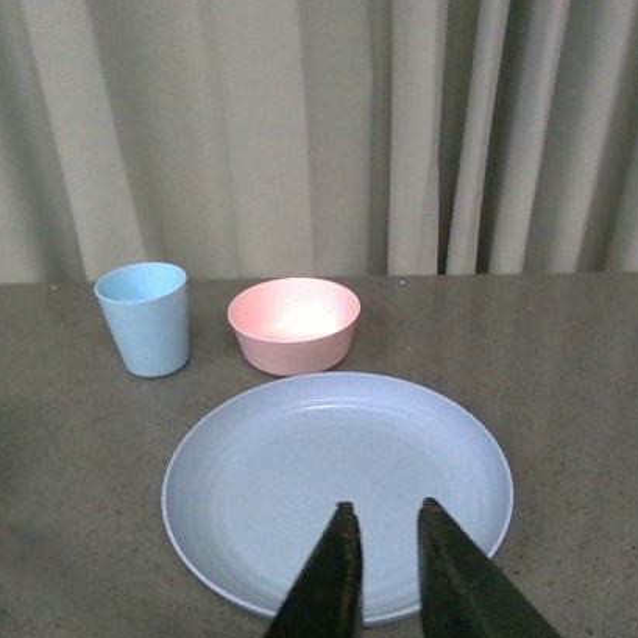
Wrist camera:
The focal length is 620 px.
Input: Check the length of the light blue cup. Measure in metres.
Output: Around 0.101 meters, longest side.
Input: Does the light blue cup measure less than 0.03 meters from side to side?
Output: no
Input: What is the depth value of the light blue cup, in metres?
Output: About 0.525 meters.
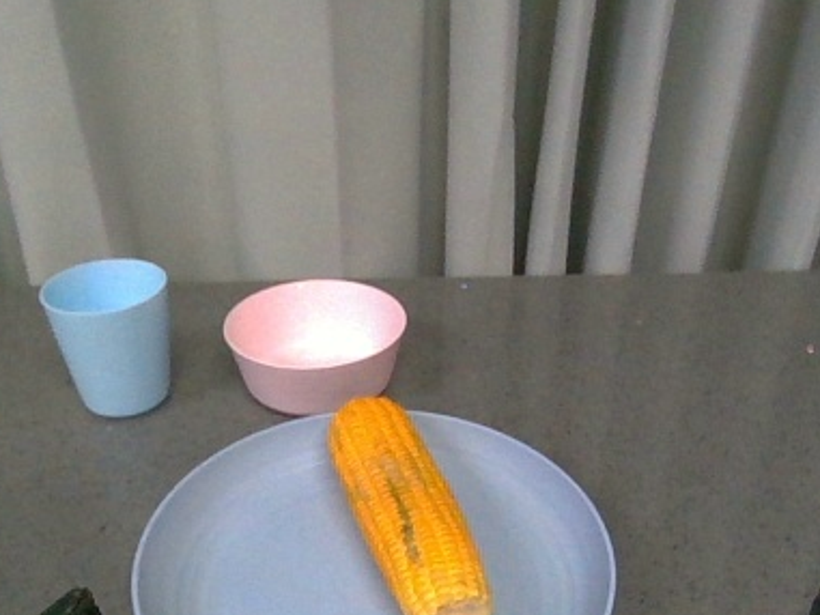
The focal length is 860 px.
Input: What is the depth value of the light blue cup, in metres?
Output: About 0.497 meters.
